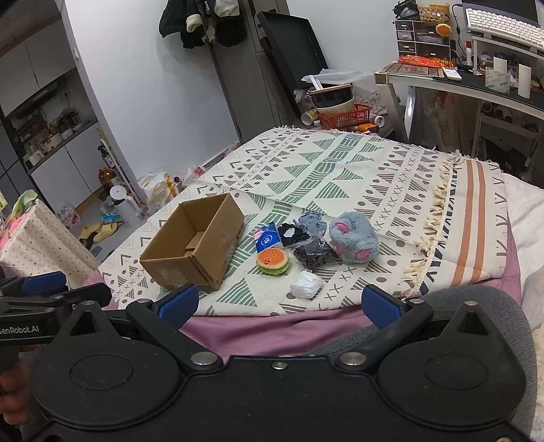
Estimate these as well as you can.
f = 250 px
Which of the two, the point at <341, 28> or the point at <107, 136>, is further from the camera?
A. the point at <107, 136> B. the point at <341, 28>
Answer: A
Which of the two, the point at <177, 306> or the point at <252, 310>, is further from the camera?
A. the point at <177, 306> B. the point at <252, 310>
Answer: B
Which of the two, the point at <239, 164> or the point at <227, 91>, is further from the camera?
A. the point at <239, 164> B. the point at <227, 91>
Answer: B
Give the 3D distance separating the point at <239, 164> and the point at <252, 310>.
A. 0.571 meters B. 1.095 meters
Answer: A
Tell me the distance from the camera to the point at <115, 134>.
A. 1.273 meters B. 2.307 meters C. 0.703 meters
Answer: A
